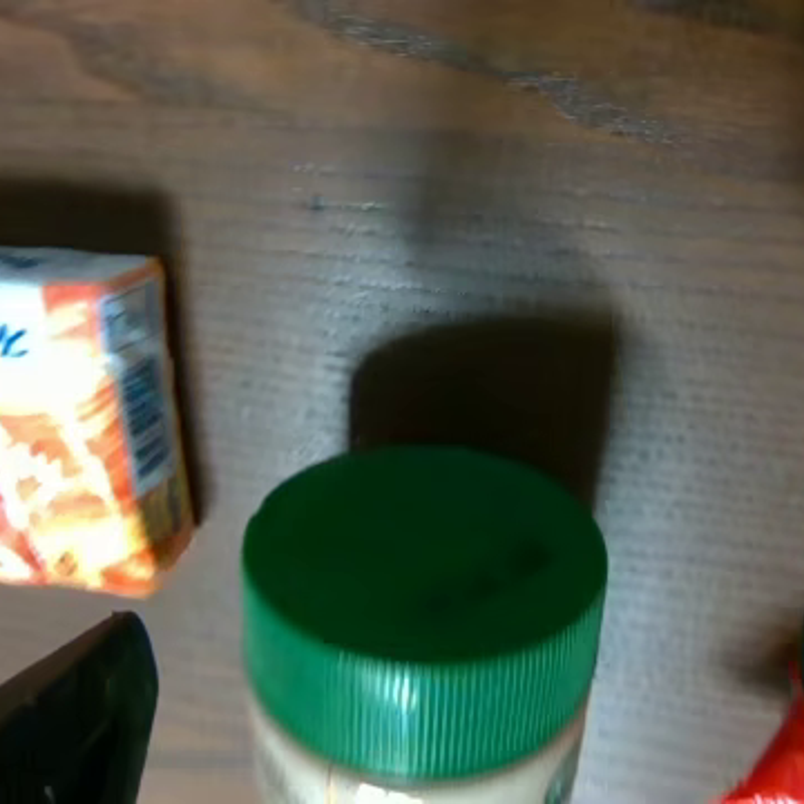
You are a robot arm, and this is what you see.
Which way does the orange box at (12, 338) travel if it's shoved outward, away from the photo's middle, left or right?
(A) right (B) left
(B)
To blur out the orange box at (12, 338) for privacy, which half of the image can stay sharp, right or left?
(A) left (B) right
(B)
